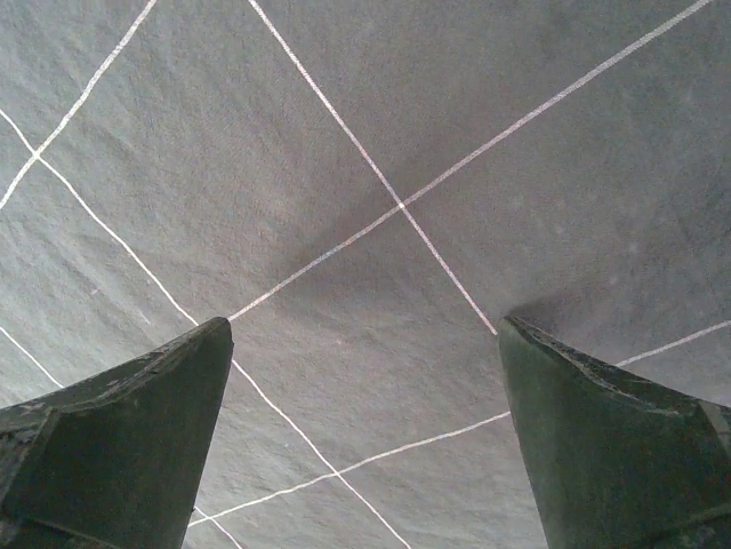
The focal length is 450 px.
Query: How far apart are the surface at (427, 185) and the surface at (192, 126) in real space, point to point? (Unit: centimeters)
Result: Roughly 7.5 centimeters.
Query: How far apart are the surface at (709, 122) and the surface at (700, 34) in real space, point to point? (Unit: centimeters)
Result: Roughly 2.1 centimeters.
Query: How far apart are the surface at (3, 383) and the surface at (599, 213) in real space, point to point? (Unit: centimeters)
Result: Roughly 28.0 centimeters.
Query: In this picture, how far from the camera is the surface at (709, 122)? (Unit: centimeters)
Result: Roughly 10.9 centimeters.
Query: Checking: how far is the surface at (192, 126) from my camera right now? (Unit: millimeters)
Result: Roughly 138 millimeters.
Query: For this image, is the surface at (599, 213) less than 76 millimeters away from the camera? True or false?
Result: False.
